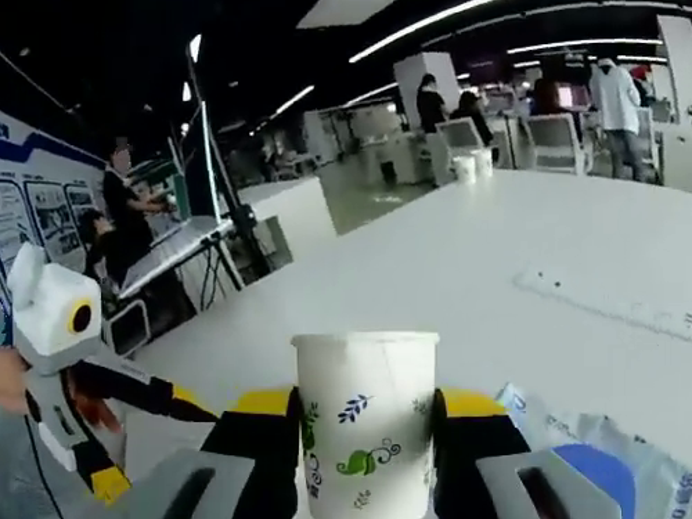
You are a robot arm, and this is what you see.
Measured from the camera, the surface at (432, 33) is 4.03m away.
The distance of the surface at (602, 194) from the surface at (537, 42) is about 5.25m.
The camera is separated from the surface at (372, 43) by 3.92m.
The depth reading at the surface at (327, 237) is 2.22m.
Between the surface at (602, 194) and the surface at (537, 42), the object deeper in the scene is the surface at (537, 42).
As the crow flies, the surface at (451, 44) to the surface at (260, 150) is 4.13m.
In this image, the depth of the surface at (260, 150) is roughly 4.78m.
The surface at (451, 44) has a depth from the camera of 4.18m.
